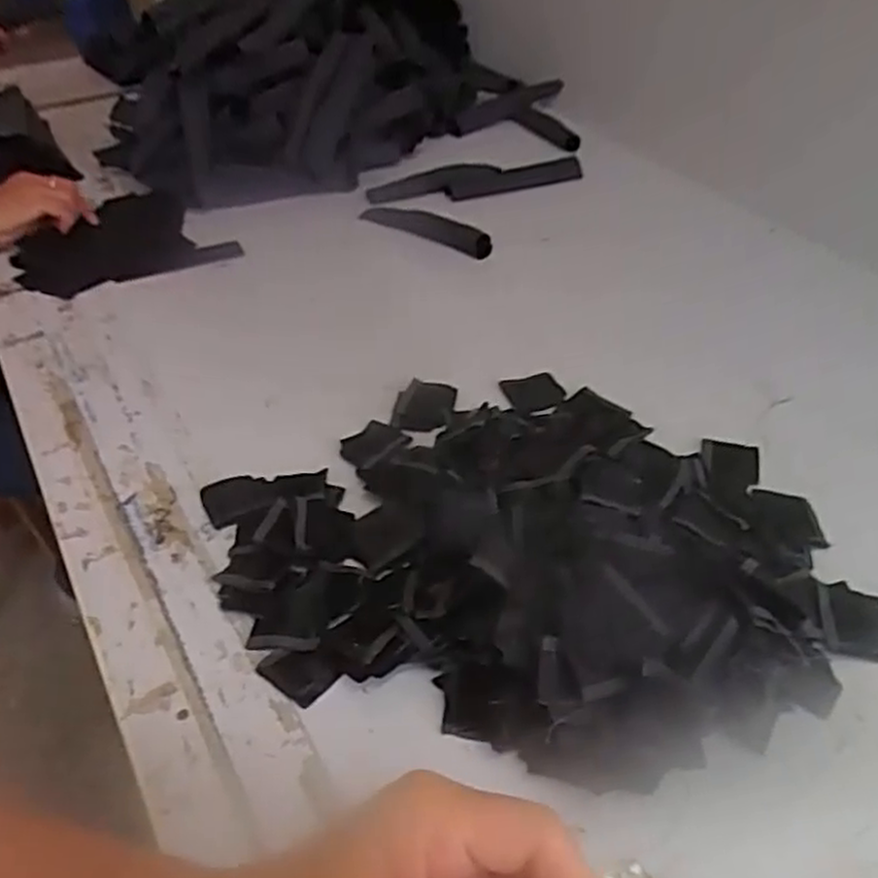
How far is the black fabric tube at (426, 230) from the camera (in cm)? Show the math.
Edges: (368, 208), (492, 251)
True span ≈ 16.0 cm
Apparent span = √((492 - 368)² + (251 - 208)²) = 131 px
Focal length ≈ 770 px
Depth = focal length × true span / apparent span = 770 × 16.0 / 131 = 94.0 cm
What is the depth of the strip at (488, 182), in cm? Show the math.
Edges: (366, 198), (580, 162)
True span ≈ 29.3 cm
Apparent span = √((580 - 366)² + (198 - 162)²) = 217 px
Depth = focal length × true span / apparent span = 770 × 29.3 / 217 = 104.0 cm
